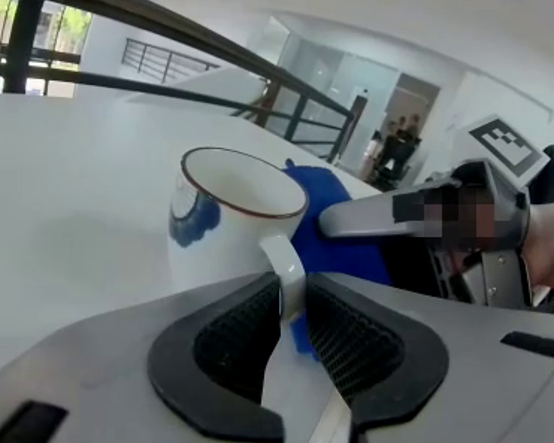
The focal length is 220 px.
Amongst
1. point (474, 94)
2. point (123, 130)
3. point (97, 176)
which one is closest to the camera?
point (97, 176)

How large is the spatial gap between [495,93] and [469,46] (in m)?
0.703

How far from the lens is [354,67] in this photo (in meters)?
4.187

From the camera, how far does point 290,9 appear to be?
264.8 cm

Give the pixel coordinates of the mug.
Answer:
[227,217]

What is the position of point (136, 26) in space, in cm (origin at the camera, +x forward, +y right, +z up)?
(43.1, -41.9, 52.6)

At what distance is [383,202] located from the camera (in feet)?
0.500

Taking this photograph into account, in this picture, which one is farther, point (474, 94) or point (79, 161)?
point (474, 94)

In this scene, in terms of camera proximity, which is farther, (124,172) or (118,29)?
(118,29)

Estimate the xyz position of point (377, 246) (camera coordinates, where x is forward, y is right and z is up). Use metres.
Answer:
(0.167, 0.075, -0.021)

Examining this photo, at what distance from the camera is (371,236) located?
152mm

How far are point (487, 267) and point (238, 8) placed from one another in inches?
204.59

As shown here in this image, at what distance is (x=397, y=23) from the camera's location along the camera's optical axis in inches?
80.65

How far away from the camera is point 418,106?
396.5 cm

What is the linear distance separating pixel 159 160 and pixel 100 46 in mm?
8072

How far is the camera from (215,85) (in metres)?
2.458

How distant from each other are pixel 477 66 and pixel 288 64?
439.7 centimetres

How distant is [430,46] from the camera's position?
1993 millimetres
